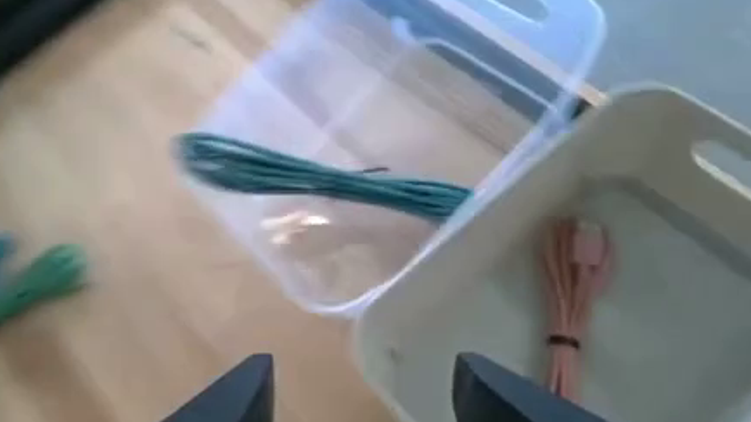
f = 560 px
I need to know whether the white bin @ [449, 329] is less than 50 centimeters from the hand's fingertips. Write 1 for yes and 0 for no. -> 1
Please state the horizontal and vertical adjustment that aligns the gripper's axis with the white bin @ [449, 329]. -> 6.2 centimeters to the right, 8.1 centimeters down
